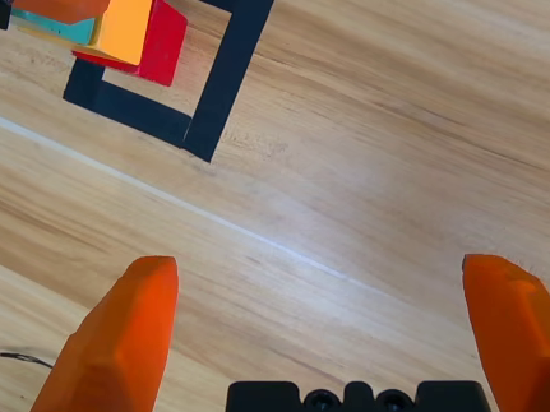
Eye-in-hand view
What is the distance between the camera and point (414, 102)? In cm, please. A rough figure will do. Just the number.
27
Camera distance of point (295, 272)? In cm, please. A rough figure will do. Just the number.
30
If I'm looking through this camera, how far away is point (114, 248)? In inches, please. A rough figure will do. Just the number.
13
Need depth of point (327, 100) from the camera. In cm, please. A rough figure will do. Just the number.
28
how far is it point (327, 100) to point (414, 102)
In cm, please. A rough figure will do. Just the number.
5
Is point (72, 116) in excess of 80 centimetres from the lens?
no
